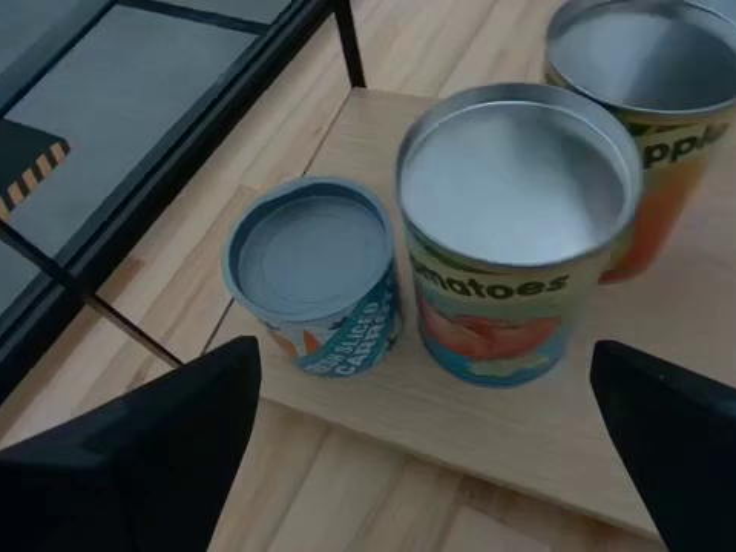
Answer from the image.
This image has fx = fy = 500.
1. Determine whether the surface at [137, 68] or the surface at [174, 175] is closer to the camera.
the surface at [174, 175]
2. Determine whether the surface at [252, 520] or the surface at [399, 115] is closer to the camera.
the surface at [252, 520]
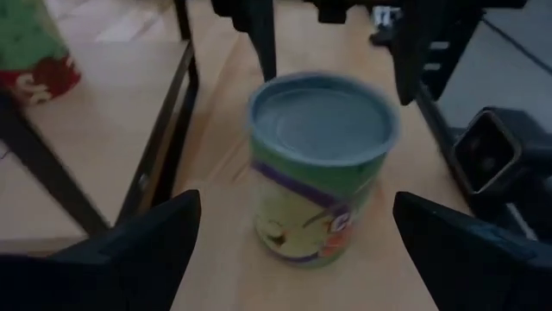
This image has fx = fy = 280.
3. Determine whether the surface at [159, 241] or the surface at [281, 193] is closer to the camera.
the surface at [159, 241]
4. Determine whether the surface at [341, 212] or the surface at [513, 199] is closer to the camera.
the surface at [341, 212]
